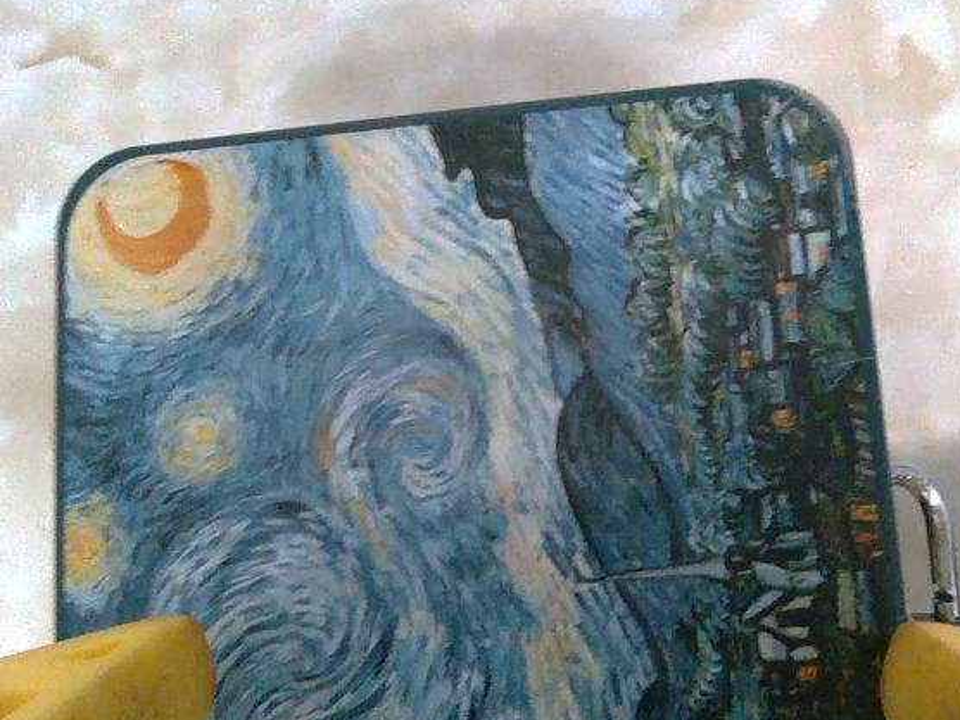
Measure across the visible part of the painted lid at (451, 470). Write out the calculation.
Real size ≈ 12.8 cm
Opposite edges: (58, 494), (885, 444)
Size in pixels = √((885 − 58)² + (494 − 444)²) = 829 px
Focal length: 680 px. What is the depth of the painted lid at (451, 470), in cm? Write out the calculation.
Distance from the camera = focal length × real size / size in pixels = 680 × 12.8 / 829 = 10.5 cm
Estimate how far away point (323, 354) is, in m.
0.106
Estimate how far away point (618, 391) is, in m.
0.103
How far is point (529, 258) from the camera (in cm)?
10.6
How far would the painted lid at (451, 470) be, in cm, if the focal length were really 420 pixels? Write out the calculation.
Distance from the camera = focal length × real size / size in pixels = 420 × 12.8 / 829 = 6.5 cm
